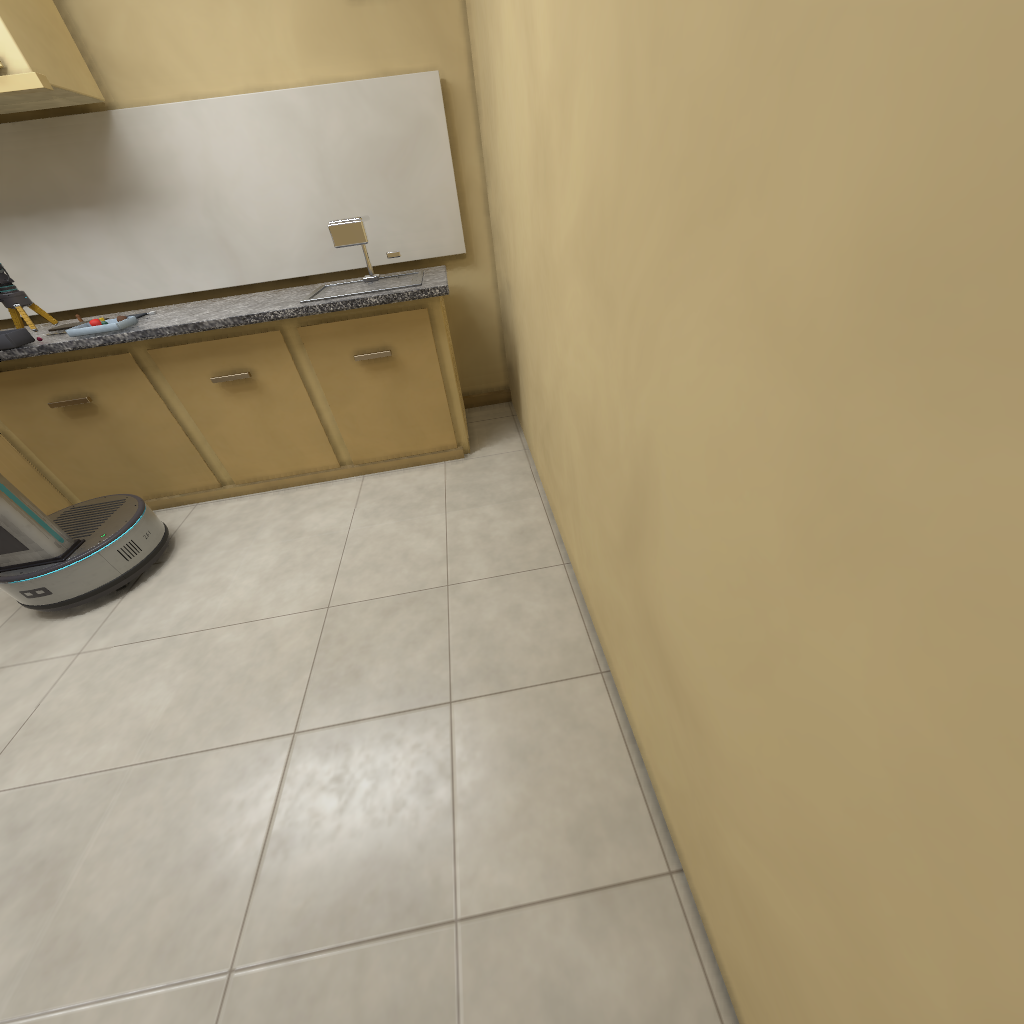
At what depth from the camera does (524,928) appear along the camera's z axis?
2.760ft

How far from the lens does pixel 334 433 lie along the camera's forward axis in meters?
2.21

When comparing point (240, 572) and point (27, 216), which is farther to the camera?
point (27, 216)

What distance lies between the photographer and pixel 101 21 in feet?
5.55

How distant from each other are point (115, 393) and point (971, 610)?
9.255ft

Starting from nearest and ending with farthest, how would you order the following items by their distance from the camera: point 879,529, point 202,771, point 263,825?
point 879,529 → point 263,825 → point 202,771

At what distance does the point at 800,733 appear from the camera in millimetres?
419

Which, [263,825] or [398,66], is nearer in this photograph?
[263,825]

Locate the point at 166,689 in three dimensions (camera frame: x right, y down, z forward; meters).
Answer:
(-1.196, 0.615, 1.377)

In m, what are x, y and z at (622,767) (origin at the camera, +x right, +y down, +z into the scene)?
(0.292, 0.675, 1.051)

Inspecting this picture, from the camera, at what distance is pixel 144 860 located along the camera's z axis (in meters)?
1.00

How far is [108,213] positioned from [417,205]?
1.54 meters

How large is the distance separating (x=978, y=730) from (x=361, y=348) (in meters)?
2.19

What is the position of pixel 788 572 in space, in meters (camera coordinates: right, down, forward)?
(0.275, 0.060, 0.395)

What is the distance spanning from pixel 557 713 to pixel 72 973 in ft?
3.94

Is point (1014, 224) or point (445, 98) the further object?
point (445, 98)

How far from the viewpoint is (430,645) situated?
1401 millimetres

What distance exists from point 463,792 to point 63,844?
1066mm

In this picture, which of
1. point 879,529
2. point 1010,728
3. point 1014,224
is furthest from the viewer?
point 879,529

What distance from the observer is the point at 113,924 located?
0.92 metres

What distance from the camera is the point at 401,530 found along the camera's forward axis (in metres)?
1.91

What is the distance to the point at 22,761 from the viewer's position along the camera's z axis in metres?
1.23

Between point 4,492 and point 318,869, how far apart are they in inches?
68.35
